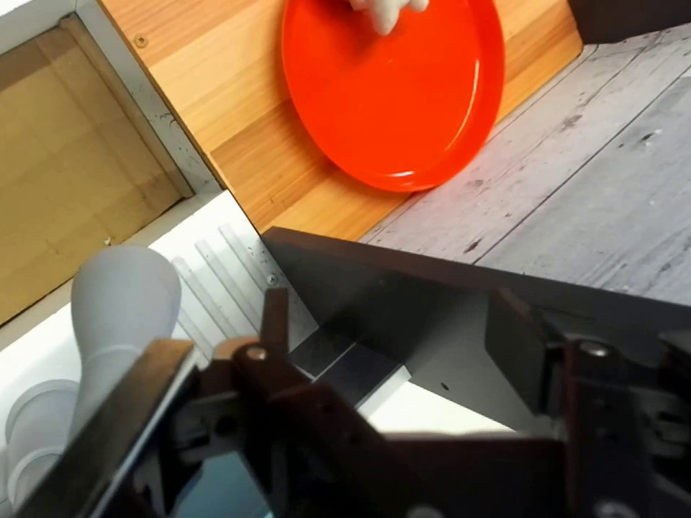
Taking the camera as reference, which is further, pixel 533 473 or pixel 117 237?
pixel 117 237

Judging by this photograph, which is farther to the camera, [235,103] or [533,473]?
[235,103]

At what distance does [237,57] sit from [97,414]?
0.898ft

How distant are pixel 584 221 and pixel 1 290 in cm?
37.2

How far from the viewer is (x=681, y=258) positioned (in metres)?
0.199

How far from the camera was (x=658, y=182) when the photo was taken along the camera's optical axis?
0.247 metres

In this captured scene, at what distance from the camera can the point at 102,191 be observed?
1.265 ft

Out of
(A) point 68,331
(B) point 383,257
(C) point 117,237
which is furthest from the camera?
(C) point 117,237

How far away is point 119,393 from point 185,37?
264mm

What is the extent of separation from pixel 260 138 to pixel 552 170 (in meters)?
0.174

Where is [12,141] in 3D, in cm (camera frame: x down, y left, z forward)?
(-8.2, 23.2, 35.3)

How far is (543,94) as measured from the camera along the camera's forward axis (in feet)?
1.391

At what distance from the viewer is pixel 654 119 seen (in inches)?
11.86

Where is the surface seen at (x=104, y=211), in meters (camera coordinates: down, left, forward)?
(-0.036, 0.183, 0.388)

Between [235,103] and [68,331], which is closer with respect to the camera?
[68,331]

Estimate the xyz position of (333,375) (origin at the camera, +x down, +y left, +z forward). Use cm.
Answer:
(6.5, 0.7, 29.7)

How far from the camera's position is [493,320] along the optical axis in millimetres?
171

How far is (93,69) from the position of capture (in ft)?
1.216

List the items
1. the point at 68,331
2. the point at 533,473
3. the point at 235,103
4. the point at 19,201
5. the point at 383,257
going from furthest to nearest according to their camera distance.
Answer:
the point at 19,201
the point at 235,103
the point at 68,331
the point at 383,257
the point at 533,473

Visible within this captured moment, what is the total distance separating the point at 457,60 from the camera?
38.7cm

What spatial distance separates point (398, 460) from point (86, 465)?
0.050 m

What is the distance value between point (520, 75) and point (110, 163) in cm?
32.2

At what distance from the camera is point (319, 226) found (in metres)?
0.355
